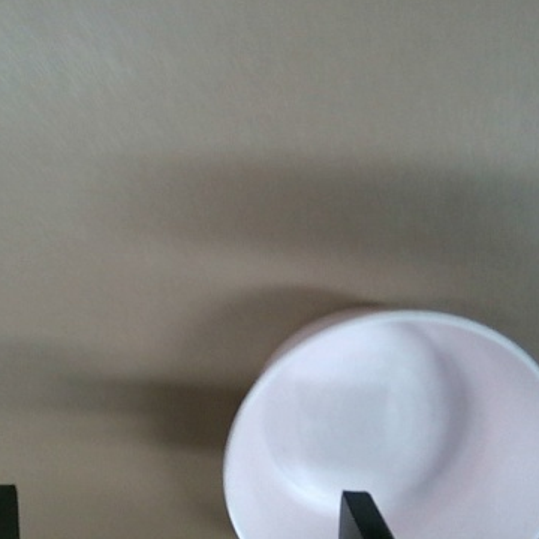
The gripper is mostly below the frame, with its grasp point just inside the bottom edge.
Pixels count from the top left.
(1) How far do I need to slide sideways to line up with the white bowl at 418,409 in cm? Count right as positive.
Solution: +9.5
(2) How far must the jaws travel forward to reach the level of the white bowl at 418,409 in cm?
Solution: 8.0
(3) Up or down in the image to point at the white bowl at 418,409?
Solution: up
